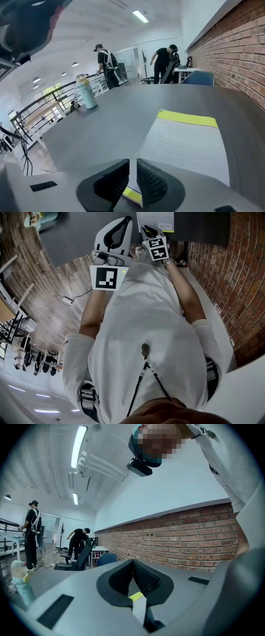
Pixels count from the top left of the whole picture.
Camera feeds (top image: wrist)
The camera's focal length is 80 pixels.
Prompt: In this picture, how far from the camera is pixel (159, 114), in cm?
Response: 28.4

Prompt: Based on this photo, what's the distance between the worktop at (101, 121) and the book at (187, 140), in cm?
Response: 30.1

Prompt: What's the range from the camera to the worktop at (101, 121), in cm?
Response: 32.3

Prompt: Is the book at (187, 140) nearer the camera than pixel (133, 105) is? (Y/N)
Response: Y

